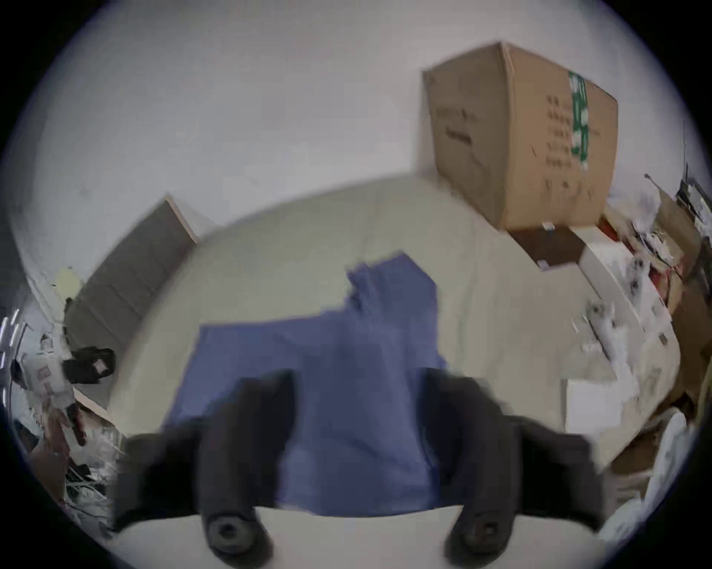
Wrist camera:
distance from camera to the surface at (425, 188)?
~29.7in
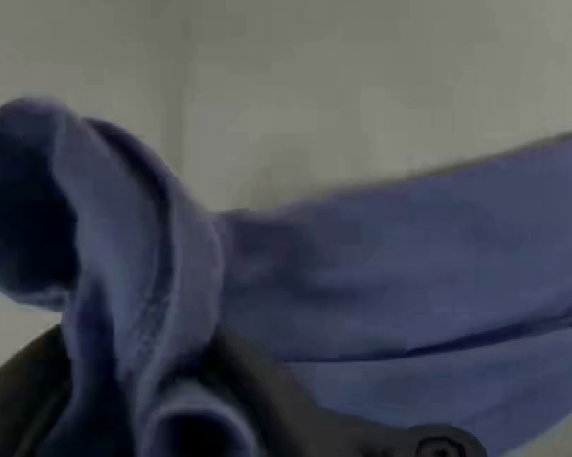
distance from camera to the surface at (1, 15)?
~8.5in
